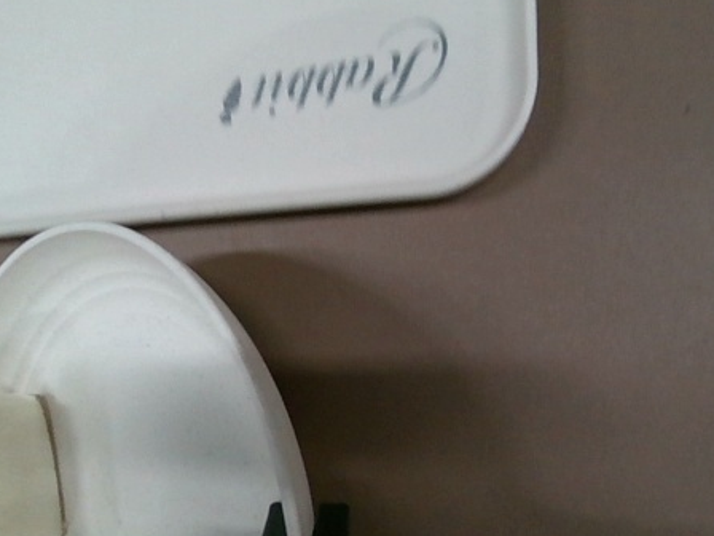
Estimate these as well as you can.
What distance separates pixel 150,18 from the camera? 25.1 cm
Is pixel 24,161 farther from the camera than pixel 528,171? yes
Between pixel 193,208 and pixel 686,214, which is at greater depth? pixel 193,208
How far from pixel 528,171 is pixel 686,214? 4.8 cm
What's the distance from my viewpoint to pixel 478,125? 20.2 cm
